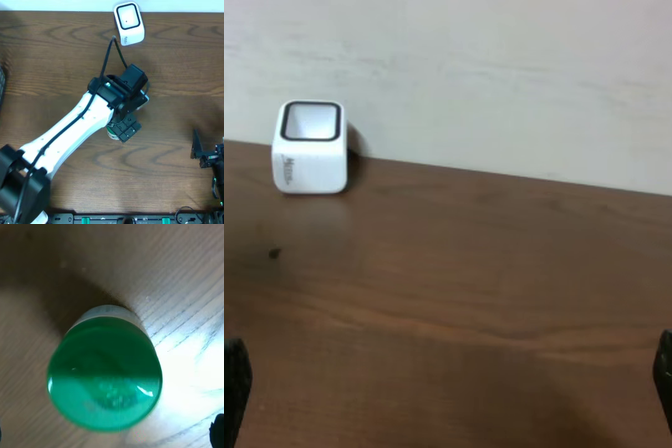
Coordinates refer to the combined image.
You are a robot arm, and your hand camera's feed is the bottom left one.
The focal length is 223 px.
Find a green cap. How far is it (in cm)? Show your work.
Pixel: (105, 384)
Endpoints: (60, 342), (158, 400)
Span in pixels = sqrt((158 - 60)**2 + (400 - 342)**2) = 114 px
Actual span ~ 6.4 cm
Depth = focal length * actual span / span in pixels = 223 * 6.4 / 114 = 12.5 cm
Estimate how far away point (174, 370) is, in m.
0.208
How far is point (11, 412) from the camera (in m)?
0.231
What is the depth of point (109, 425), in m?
0.130
